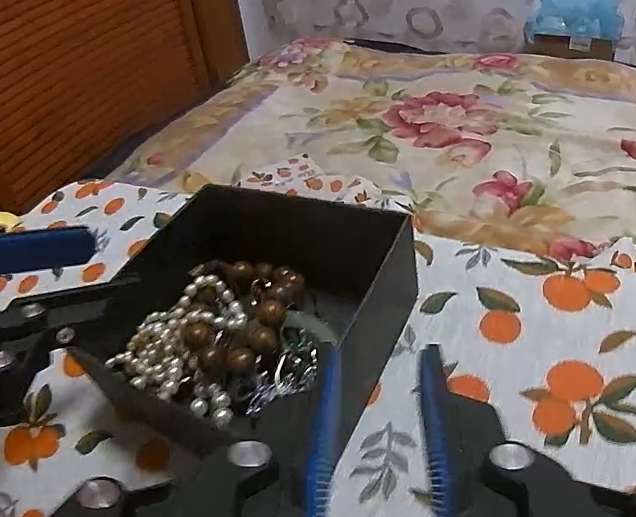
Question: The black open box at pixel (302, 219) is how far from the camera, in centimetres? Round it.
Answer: About 26 centimetres.

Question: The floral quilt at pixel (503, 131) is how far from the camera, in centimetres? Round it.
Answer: About 93 centimetres.

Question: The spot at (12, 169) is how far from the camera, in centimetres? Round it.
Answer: About 86 centimetres.

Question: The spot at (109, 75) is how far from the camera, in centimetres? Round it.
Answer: About 105 centimetres.

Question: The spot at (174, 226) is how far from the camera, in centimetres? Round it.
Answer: About 27 centimetres.

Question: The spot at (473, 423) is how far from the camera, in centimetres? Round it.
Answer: About 9 centimetres.

